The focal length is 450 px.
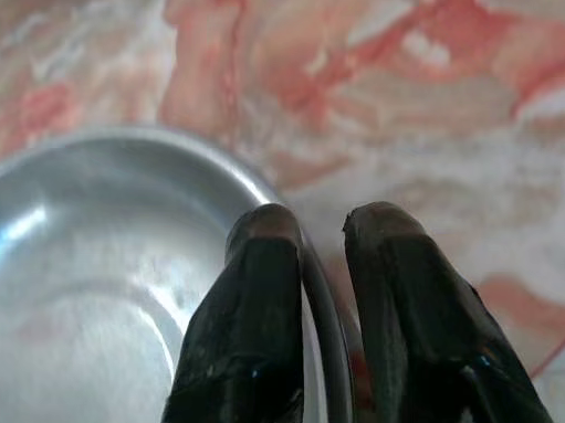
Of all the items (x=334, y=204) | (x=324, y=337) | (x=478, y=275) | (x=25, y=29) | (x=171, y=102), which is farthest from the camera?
(x=25, y=29)

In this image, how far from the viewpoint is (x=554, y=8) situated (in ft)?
0.558

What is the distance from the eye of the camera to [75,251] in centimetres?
17.3

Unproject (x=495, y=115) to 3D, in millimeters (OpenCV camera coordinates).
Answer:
(76, -34, 156)

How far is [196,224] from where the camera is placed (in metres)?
0.157

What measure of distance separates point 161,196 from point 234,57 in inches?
3.41

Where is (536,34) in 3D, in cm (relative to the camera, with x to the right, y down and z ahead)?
(9.8, -6.8, 16.7)

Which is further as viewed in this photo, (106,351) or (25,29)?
(25,29)

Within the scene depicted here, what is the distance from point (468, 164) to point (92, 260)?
0.467 feet

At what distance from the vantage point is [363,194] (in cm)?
15.8

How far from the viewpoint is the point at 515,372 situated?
62mm

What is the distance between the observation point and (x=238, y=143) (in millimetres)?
179

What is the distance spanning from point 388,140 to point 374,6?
8.0 centimetres

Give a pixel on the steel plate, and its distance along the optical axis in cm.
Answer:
[55, 299], 16.7 cm

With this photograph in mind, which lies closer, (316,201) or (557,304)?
(557,304)

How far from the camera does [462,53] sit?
17.5cm

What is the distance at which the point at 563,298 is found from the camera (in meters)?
0.120

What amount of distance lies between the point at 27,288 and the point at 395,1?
0.661 ft
